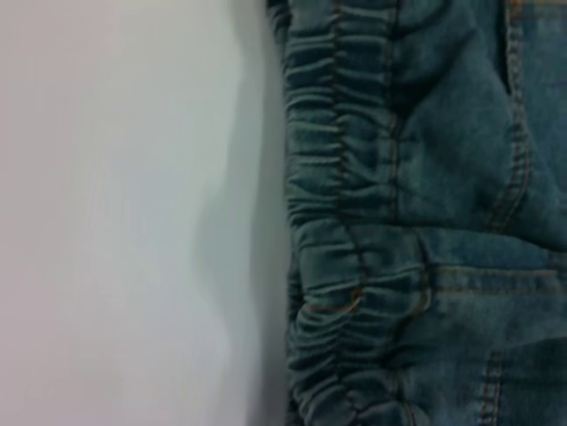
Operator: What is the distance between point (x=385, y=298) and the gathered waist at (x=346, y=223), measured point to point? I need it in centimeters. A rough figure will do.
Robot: Roughly 3cm in a straight line.
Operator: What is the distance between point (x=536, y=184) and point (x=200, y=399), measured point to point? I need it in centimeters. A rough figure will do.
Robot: Roughly 16cm in a straight line.
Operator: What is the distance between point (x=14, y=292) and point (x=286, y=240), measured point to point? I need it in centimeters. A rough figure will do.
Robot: Roughly 9cm in a straight line.
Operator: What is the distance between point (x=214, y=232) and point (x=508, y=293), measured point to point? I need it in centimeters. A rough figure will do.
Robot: Roughly 11cm in a straight line.
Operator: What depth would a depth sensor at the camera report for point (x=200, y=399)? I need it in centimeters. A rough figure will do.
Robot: Approximately 18cm.
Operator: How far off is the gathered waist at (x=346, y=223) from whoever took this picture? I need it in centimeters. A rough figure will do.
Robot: About 19cm.
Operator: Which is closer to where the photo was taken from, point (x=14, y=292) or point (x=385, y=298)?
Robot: Point (x=14, y=292) is closest.
